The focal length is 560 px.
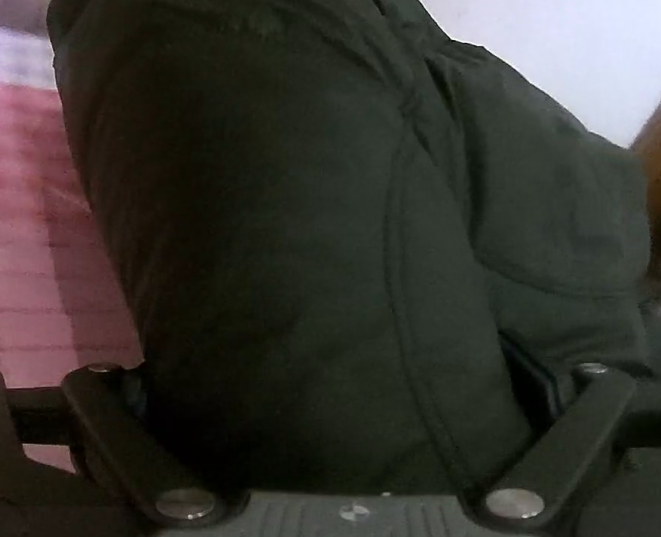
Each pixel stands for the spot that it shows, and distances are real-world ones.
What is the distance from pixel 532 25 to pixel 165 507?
70.4cm

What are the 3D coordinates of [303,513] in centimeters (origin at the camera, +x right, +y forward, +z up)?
(-0.3, 6.3, -2.9)

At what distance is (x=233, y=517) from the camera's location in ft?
0.204

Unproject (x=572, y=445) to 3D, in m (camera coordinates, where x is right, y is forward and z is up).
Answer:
(0.035, 0.074, -0.026)

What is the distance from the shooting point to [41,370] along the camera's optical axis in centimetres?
20.0

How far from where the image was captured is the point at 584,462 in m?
0.070

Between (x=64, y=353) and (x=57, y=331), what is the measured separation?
11 millimetres

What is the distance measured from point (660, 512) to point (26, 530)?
0.242 feet

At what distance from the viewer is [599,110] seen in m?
0.813

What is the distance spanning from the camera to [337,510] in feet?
0.208

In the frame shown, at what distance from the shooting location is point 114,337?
233 millimetres

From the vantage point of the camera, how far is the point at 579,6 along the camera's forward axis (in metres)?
0.629

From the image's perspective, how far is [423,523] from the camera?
0.199 feet

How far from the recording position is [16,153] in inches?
10.91

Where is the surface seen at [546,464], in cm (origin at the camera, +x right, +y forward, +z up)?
(2.9, 7.0, -2.7)

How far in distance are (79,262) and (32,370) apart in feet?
0.230
